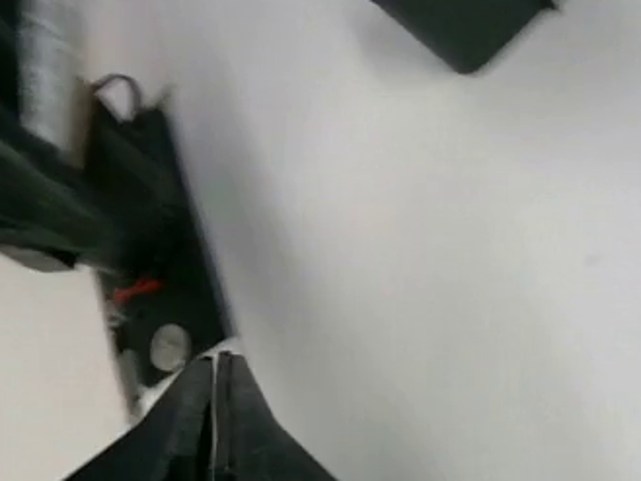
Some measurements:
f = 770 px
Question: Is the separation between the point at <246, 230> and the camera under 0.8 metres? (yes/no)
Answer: yes

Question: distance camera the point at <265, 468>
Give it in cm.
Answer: around 9 centimetres

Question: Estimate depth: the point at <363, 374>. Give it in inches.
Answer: around 15 inches

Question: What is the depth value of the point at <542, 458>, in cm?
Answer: around 33 centimetres

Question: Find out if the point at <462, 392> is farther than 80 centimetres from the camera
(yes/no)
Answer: no

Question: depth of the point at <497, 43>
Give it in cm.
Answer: around 39 centimetres

